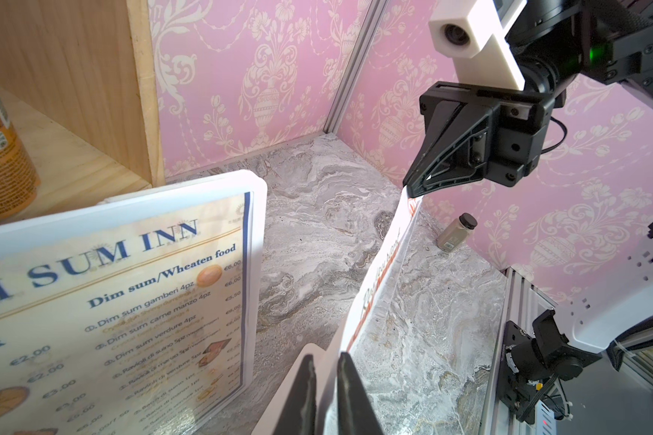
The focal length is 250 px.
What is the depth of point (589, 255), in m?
0.651
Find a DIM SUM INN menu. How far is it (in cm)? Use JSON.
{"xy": [113, 293], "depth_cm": 14.0}
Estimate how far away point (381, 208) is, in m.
0.728
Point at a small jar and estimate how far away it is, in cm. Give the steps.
Location: (459, 230)
Endpoints: (441, 248), (472, 217)
Apparent size = sqrt((472 - 441)^2 + (248 - 217)^2) = 44 px
Real size ≈ 11.1 cm
Distance = focal length * real size / apparent size = 250 * 11.1 / 44 = 63.1 cm
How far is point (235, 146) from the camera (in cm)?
64.6
